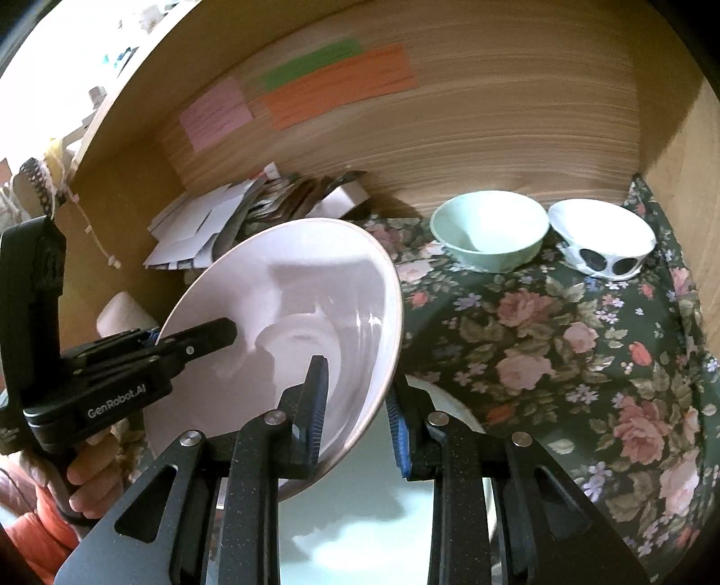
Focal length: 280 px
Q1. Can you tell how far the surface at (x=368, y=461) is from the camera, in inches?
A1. Close to 7.5 inches.

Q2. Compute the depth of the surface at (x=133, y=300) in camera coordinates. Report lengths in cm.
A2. I'd say 32.0 centimetres.

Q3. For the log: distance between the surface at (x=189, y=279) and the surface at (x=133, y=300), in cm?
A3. 9.9 centimetres

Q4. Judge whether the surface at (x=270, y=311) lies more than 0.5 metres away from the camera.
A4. No

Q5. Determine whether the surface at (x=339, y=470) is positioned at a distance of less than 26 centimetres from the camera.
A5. Yes

